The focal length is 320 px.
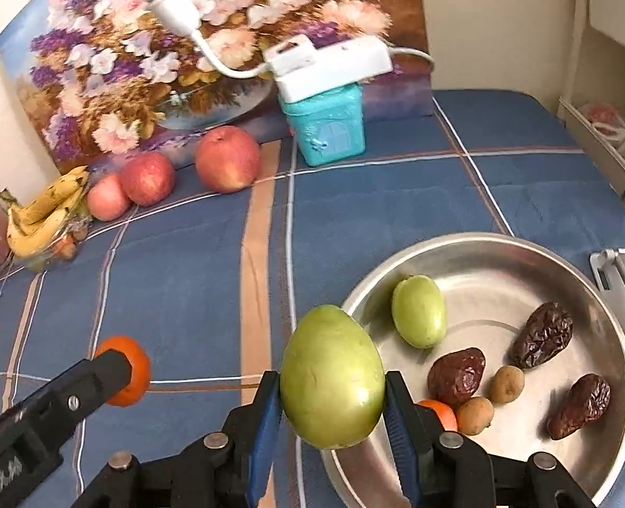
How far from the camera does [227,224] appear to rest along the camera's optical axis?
338mm

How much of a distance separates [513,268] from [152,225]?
402 millimetres

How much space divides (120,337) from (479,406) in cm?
21.4

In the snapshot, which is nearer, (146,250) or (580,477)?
(580,477)

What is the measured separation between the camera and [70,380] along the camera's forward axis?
0.312 feet

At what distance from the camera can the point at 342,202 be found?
0.318 metres

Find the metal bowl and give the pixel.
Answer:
(613, 356)

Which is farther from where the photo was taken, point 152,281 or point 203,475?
point 152,281

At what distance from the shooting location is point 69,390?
92 mm

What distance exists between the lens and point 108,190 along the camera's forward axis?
393 mm

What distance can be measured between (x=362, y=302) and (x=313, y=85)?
0.221 meters

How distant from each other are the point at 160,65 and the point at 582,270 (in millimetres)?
528

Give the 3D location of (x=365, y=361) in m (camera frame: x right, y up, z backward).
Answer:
(0.018, -0.035, -0.102)

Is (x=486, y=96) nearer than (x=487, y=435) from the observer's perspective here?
No

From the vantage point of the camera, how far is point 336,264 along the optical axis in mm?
276

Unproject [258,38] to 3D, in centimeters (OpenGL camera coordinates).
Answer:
(-6.8, 26.5, -32.7)

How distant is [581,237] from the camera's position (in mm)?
239

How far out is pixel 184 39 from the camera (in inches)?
12.52
